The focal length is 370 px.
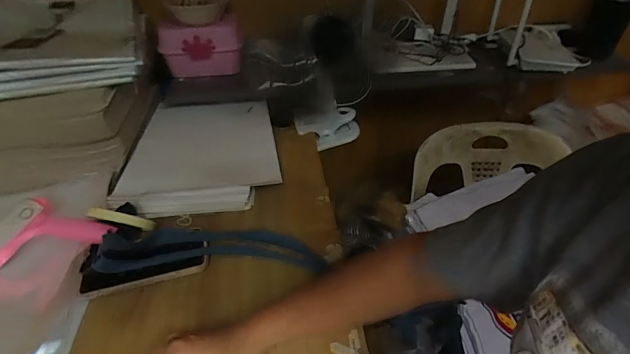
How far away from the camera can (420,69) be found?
2.670 feet

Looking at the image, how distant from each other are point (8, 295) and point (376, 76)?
28.18 inches

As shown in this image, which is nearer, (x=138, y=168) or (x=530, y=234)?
(x=530, y=234)

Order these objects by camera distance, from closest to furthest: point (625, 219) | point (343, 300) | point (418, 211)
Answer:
point (625, 219)
point (343, 300)
point (418, 211)

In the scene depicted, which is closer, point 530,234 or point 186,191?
point 530,234

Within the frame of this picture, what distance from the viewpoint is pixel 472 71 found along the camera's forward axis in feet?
2.810

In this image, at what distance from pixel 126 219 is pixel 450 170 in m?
0.746

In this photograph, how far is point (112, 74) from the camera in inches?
22.98

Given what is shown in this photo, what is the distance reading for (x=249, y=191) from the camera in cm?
59.0

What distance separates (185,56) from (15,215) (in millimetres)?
440

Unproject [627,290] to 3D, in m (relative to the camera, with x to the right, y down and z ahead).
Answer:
(0.153, 0.056, 0.183)

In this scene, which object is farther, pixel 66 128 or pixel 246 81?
pixel 246 81

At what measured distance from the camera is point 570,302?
213 millimetres

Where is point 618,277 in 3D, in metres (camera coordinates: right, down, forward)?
(0.156, 0.052, 0.193)

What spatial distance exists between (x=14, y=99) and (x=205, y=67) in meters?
0.364

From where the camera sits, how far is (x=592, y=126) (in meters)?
1.016

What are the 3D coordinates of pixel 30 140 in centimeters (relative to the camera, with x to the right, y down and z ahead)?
(-44.2, -5.6, 58.3)

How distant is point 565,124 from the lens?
1.040 m

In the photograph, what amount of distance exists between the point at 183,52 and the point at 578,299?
79.9 cm

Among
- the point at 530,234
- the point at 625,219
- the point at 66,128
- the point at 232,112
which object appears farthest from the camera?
the point at 232,112

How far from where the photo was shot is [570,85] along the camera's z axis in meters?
1.099

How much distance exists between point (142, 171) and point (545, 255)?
592 mm

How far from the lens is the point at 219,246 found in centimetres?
52.4
